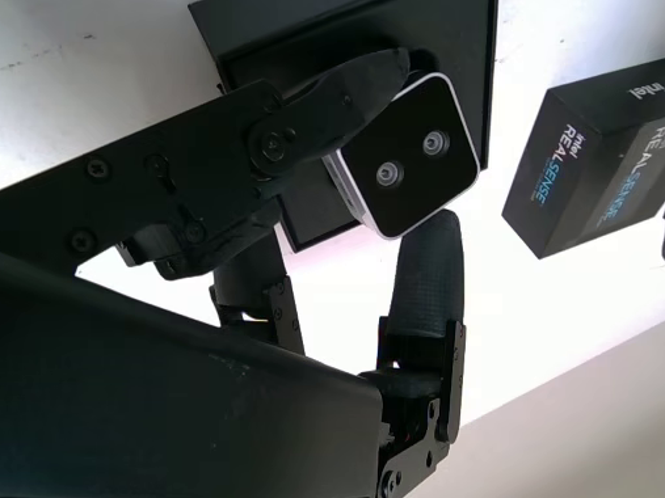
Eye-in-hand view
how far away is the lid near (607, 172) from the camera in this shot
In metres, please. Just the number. 0.240
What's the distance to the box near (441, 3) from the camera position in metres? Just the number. 0.144
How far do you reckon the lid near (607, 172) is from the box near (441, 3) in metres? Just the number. 0.142
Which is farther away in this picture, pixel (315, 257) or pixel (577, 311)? pixel (577, 311)
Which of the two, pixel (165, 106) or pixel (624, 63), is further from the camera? pixel (624, 63)
